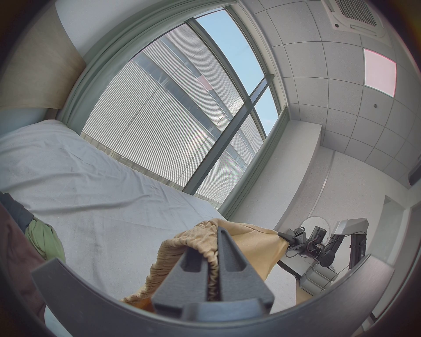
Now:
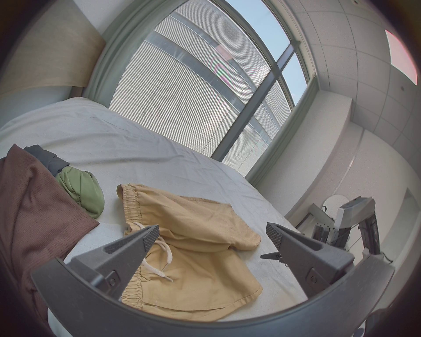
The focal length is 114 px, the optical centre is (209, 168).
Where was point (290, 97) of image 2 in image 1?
[261, 128]
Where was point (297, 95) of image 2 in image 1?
[268, 126]
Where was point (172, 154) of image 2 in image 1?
[137, 194]
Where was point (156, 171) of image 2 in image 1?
[115, 219]
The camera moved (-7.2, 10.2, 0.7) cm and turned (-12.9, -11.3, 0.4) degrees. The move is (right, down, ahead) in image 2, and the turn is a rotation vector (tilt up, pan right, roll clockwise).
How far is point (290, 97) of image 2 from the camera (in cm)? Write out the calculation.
Same point in image 1: (261, 128)
Lens distortion: too large to triangulate
Estimated depth ~ 156.7 cm
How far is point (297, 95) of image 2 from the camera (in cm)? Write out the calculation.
Same point in image 1: (268, 126)
Lens distortion: too large to triangulate
Estimated depth ~ 164.4 cm
